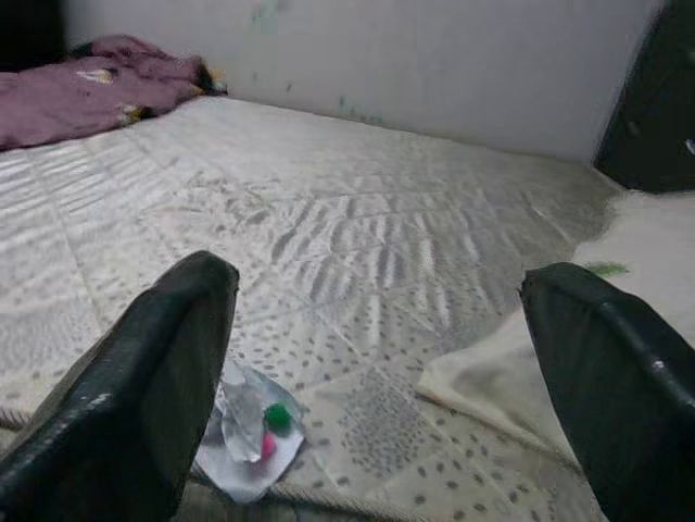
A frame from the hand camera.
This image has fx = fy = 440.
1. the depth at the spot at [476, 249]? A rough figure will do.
69 cm.
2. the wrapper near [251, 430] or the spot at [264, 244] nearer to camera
The wrapper near [251, 430].
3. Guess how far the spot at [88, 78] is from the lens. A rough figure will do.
117 cm.
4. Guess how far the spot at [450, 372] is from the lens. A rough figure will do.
39 cm.
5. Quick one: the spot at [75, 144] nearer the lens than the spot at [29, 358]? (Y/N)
N.
